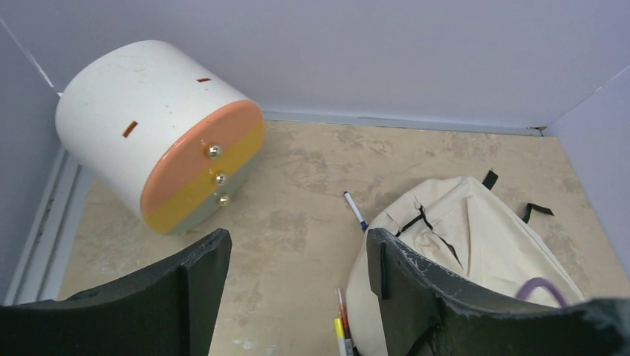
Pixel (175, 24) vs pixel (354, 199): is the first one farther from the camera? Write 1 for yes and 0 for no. 0
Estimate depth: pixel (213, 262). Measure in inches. 4.7
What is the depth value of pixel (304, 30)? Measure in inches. 22.2
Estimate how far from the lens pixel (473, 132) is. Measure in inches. 32.3
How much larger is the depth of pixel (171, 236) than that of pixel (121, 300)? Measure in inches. 19.4
